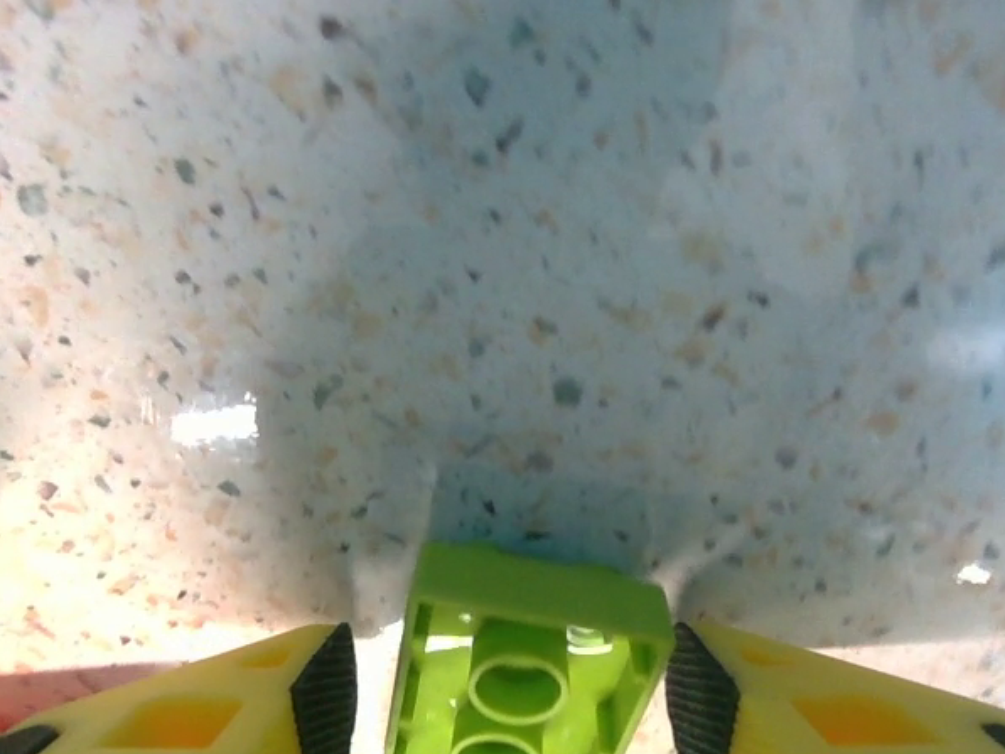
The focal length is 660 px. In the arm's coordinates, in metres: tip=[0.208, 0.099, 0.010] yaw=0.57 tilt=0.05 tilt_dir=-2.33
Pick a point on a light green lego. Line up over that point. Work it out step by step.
Light green lego: pixel (525, 692)
Spot straight below the gripper: (511, 656)
Offset right in the picture ≈ 0.003 m
Offset up in the picture ≈ 0.001 m
Picture right, in the arm's axes = (cos(yaw), sin(yaw)) = (cos(0.57), sin(0.57)) = (0.842, 0.540)
Picture up, in the arm's axes = (-sin(yaw), cos(yaw)) = (-0.540, 0.842)
Move = offset right × picture right + offset up × picture up = 0.003 × (0.842, 0.540) + 0.001 × (-0.540, 0.842) = (0.002, 0.002) m
Target = tip + move = (0.208, 0.099) + (0.002, 0.002) = (0.210, 0.101) m
Length of the move = √(0.002² + 0.002²) = 0.003 m
Lined up before moving (within 0.02 m)? 0.003 < 0.02, so yes
